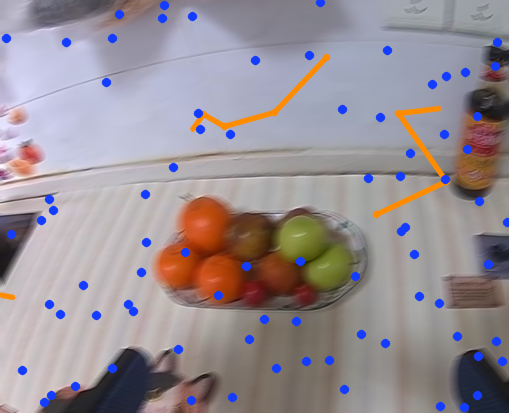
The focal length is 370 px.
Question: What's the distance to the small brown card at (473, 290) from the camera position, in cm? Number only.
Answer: 41.1

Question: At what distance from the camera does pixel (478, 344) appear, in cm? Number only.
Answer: 35.8

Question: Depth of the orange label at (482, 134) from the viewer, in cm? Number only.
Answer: 43.7

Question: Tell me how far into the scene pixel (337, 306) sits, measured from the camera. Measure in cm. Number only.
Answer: 44.3

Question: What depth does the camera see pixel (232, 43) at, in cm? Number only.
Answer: 49.2

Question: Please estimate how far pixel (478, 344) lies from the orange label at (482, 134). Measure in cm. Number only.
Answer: 28.5

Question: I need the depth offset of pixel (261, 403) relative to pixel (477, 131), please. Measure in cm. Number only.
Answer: -6.4

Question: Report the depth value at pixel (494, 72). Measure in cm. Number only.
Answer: 38.5

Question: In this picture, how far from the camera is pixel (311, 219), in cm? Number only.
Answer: 41.5

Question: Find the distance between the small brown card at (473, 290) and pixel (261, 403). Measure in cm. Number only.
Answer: 30.5

